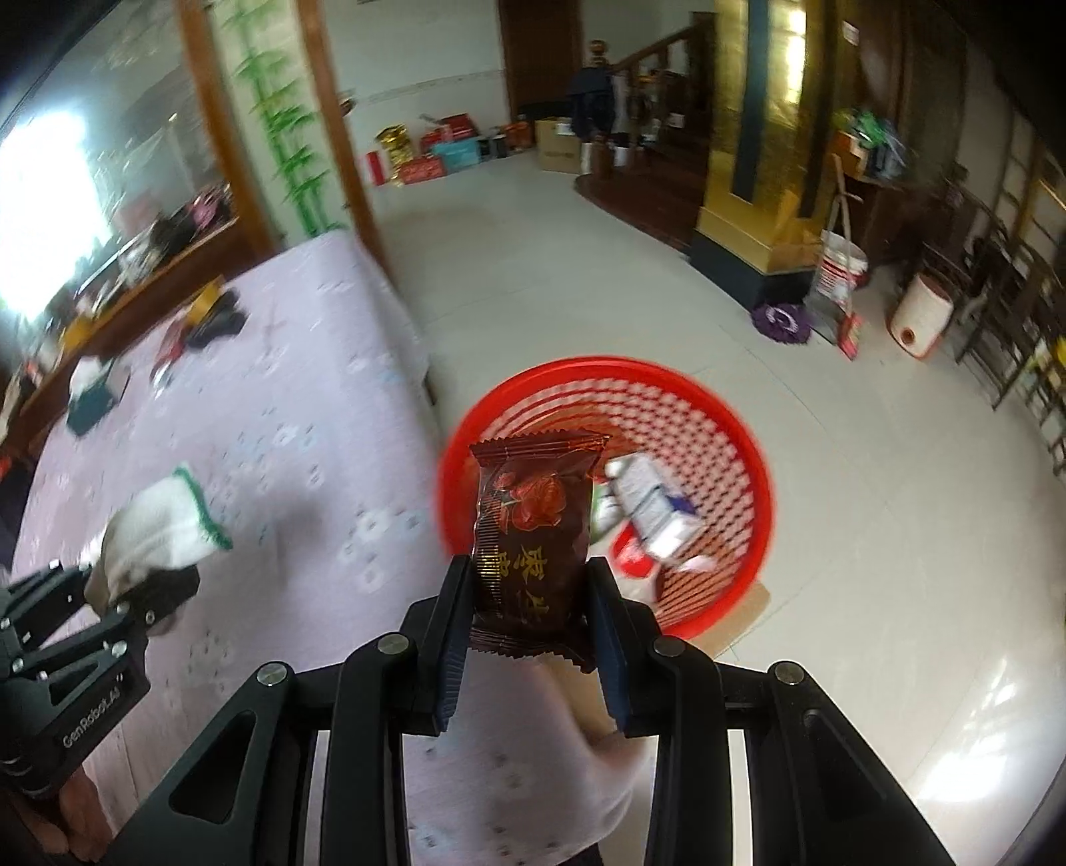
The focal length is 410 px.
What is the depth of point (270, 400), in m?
0.354
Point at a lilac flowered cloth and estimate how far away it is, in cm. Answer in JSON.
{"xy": [301, 422], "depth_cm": 32.9}
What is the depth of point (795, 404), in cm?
123.7
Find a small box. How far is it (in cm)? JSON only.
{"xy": [557, 142], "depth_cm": 256.3}
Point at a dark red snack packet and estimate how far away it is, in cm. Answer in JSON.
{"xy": [534, 491], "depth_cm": 11.4}
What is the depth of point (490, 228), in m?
2.186
